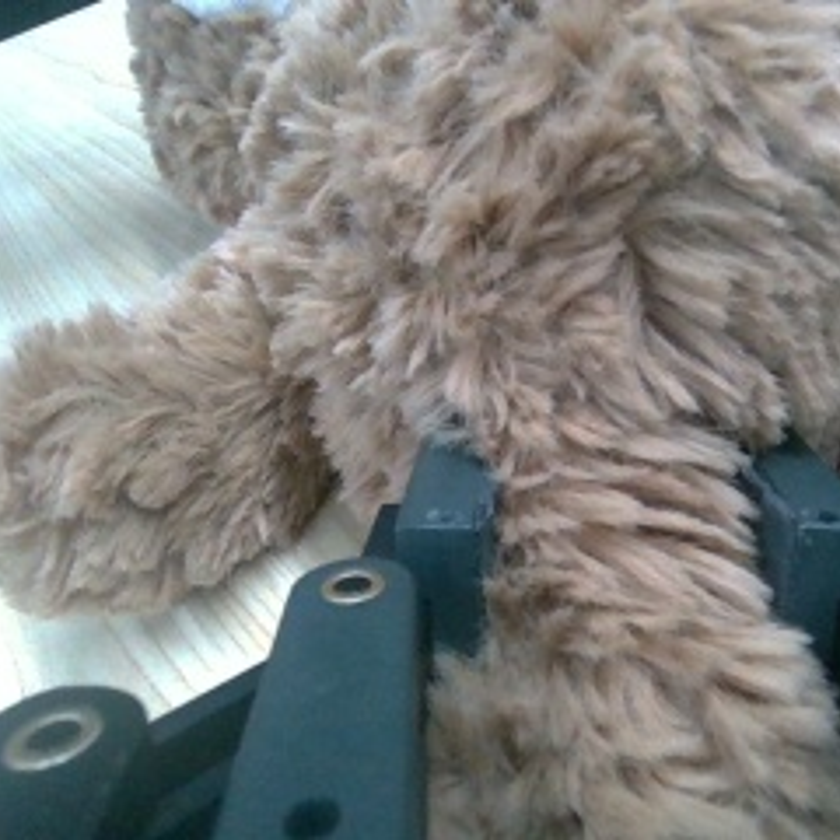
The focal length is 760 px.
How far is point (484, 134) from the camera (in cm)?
8.0
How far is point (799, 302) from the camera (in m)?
0.079
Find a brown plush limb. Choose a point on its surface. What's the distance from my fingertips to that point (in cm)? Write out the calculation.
Where the fingertips would meet: pixel (597, 463), depth ≈ 11.2 cm
Brown plush limb: pixel (138, 470), depth ≈ 12.7 cm
Ahead = object depth − fingertip depth = 12.7 − 11.2 = 1.5 cm
Right of the fingertips ≈ -7.6 cm
Down from the fingertips ≈ 0.2 cm
Distance = √(ahead² + right² + down²) = √(1.5² + (-7.6)² + 0.2²) = 7.7 cm
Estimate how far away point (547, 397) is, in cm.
8.1
